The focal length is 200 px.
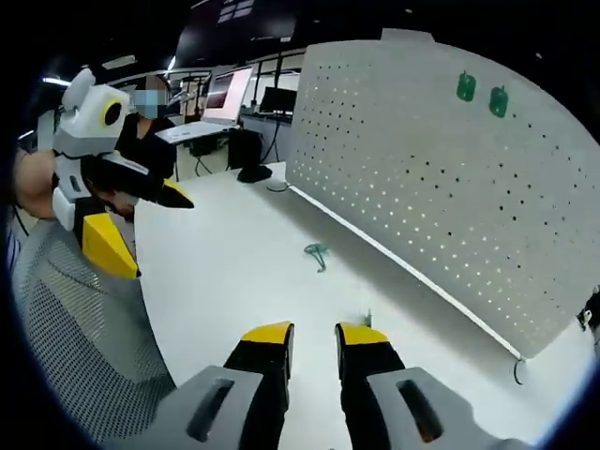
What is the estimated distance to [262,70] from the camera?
4038 millimetres

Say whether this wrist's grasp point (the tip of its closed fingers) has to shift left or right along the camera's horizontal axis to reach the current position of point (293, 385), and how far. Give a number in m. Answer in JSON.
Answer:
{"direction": "left", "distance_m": 0.029}

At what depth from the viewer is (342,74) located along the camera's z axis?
0.929 ft

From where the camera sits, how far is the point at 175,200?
184 millimetres

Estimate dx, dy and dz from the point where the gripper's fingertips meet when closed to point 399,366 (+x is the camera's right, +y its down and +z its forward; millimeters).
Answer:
(22, -3, -70)

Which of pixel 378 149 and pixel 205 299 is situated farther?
pixel 378 149

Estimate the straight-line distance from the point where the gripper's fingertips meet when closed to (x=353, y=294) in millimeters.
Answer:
145

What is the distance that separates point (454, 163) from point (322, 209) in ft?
0.938

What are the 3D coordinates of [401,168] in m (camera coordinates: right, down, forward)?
(0.140, -0.096, 0.276)

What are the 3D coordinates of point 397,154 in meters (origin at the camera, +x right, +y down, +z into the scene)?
(0.133, -0.119, 0.274)

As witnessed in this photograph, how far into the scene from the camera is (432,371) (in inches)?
6.50

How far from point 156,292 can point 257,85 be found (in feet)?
18.778

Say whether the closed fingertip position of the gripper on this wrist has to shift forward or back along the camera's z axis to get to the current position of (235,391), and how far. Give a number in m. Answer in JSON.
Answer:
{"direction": "back", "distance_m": 0.085}

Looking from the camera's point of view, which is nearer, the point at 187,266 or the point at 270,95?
the point at 187,266

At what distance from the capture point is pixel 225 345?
0.170 meters

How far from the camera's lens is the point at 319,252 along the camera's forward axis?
31.2 centimetres

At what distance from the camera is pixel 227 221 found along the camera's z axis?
345 millimetres

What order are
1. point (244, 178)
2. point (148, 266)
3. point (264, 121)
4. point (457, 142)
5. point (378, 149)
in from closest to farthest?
1. point (457, 142)
2. point (148, 266)
3. point (378, 149)
4. point (244, 178)
5. point (264, 121)

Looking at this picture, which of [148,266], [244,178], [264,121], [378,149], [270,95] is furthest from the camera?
[270,95]

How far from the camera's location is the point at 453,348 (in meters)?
0.191

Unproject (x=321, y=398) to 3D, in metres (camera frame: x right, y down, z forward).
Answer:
(0.009, 0.164, 0.141)

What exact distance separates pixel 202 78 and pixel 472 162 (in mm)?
4235

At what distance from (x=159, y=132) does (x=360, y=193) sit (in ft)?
2.745

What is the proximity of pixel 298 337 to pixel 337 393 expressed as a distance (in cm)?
7.8

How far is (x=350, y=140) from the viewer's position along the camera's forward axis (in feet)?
1.078

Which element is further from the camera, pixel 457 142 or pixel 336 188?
pixel 336 188

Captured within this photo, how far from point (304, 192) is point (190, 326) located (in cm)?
37.2
